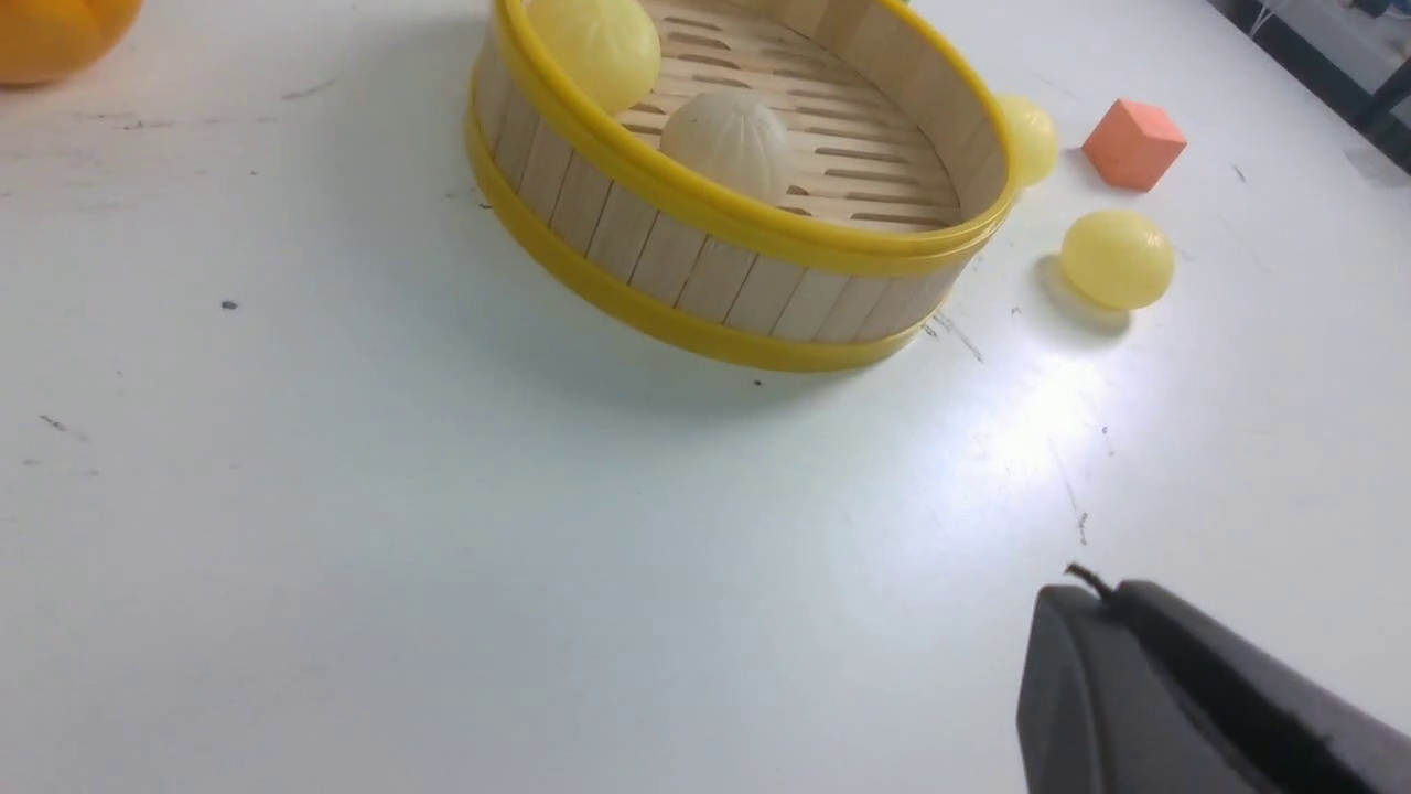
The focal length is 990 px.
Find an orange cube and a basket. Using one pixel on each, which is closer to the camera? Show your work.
Orange cube: pixel (1133, 145), depth ≈ 56.9 cm
Basket: pixel (800, 285), depth ≈ 35.0 cm
Depths: 35.0 < 56.9
Answer: basket
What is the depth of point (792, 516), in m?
0.338
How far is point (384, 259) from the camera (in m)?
0.344
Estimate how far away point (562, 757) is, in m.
0.257
